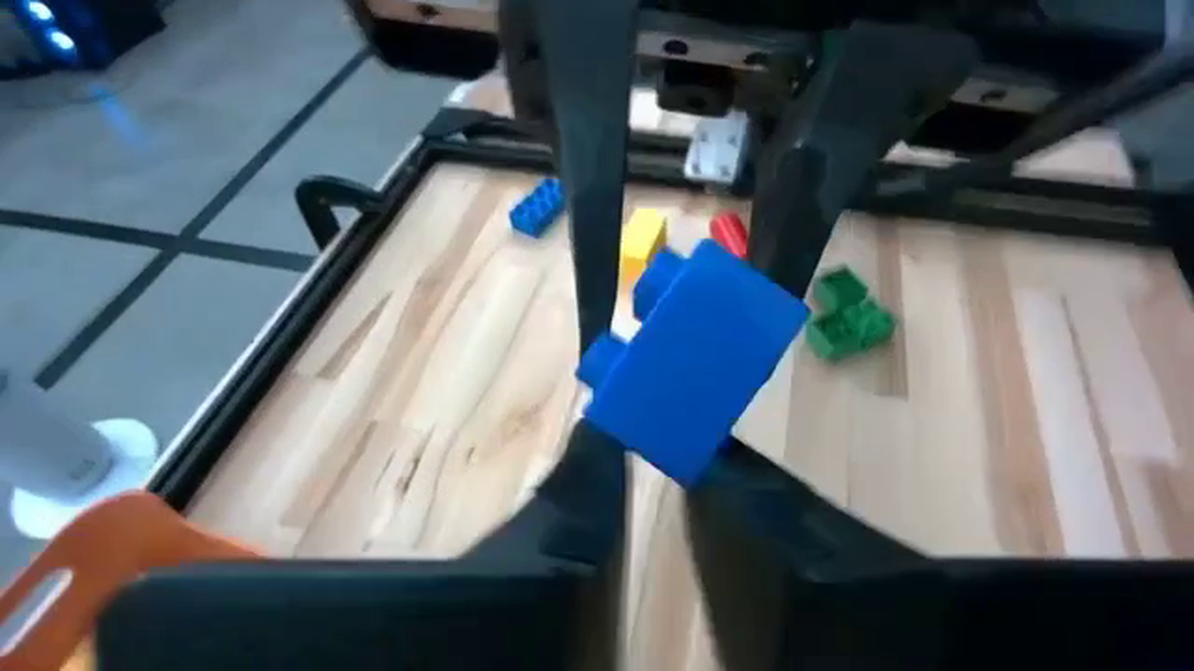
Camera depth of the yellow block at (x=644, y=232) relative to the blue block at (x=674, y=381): farther.
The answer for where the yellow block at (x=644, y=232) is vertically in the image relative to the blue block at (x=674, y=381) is up.
